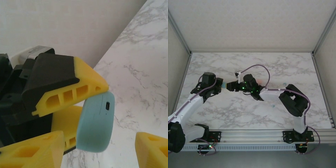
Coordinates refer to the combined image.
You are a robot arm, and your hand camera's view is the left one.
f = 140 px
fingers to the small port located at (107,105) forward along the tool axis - 0.03m
